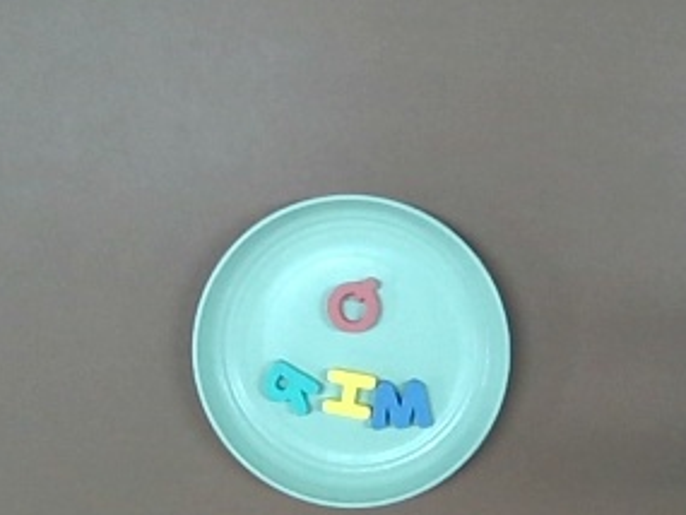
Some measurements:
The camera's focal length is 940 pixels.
Checking: how far is the point at (x=410, y=412) from my camera right now, in mm? Format: JSON
Answer: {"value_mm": 599}
Distance of the mint green plate near (x=456, y=265) from the lens, in mm? Format: JSON
Answer: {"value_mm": 586}
Give me the range from the camera to the point at (x=80, y=340). (in mm) Format: JSON
Answer: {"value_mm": 623}
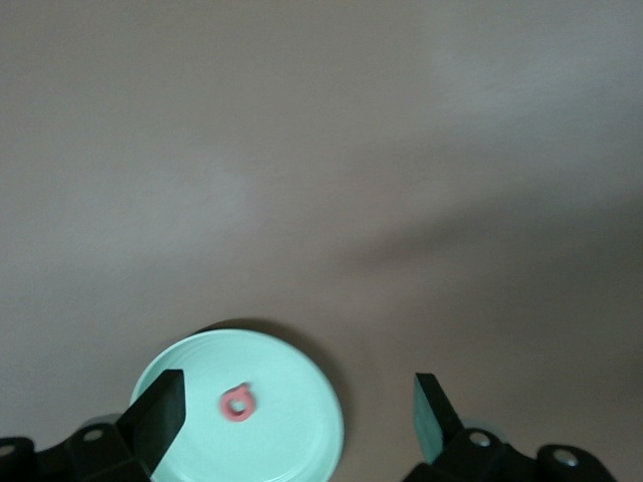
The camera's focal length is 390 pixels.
Checking: how far is the mint green plate near (x=302, y=403) from my camera right now, in mm? Format: JSON
Answer: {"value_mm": 376}
Distance of the red letter near (x=238, y=405) from the lens, in mm? Format: JSON
Answer: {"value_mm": 379}
Give me the range from the camera to the point at (x=426, y=56). (in mm) Format: JSON
Answer: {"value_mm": 328}
